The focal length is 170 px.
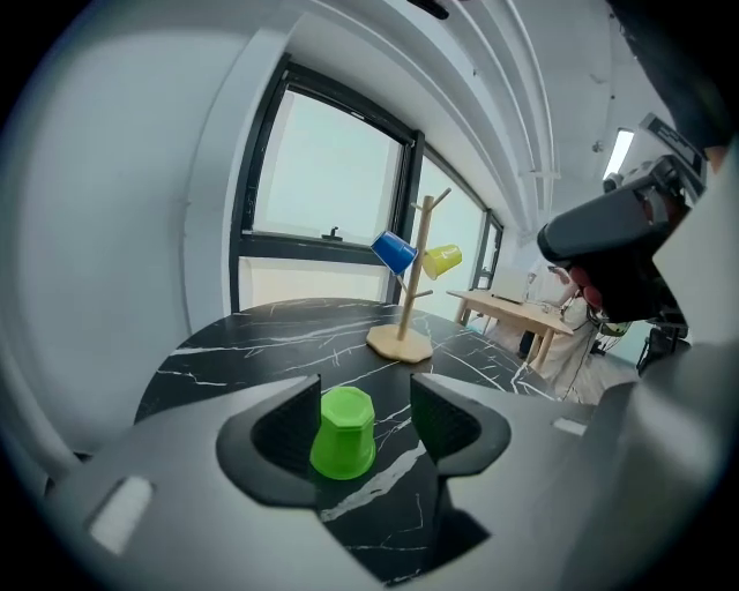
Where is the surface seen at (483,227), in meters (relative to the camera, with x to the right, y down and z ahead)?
(1.579, -0.888, 2.060)

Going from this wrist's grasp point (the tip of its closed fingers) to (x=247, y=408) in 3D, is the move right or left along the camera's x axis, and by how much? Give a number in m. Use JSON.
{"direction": "left", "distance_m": 0.061}

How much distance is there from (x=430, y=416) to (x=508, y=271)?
4.913ft

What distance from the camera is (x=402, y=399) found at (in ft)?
0.77

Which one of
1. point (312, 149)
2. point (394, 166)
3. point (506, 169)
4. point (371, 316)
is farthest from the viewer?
point (506, 169)

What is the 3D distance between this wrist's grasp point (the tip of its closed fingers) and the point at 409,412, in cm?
16.1

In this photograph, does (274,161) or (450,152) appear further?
(450,152)

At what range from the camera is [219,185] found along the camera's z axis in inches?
11.28

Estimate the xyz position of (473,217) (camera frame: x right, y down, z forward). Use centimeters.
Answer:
(130.3, -92.5, 185.8)

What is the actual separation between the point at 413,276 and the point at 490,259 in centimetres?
301.4

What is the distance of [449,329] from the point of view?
53.3 cm

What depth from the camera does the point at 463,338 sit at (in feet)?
1.56

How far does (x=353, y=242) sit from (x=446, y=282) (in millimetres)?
1210

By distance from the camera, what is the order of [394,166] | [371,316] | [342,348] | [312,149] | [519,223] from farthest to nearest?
[519,223] > [394,166] > [312,149] > [371,316] > [342,348]

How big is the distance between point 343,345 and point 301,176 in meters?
0.79

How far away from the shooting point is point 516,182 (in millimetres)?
1420

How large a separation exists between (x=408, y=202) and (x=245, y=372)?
44.46 inches

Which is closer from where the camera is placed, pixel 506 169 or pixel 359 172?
pixel 359 172

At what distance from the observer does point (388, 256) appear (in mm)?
330

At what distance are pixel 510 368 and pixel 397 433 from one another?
0.34 meters

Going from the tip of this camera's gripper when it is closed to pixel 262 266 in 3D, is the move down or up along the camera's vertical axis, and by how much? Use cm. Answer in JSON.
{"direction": "up", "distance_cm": 17.0}

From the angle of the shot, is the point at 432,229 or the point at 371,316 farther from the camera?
the point at 432,229

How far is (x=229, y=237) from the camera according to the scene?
50.7 cm

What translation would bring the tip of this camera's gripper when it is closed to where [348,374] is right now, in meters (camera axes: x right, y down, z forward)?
(-0.042, 0.085, 0.166)

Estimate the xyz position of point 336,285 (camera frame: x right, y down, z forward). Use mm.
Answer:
(-178, -38, 969)

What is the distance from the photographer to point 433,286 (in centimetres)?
161.1

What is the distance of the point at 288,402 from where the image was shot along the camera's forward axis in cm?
7.2
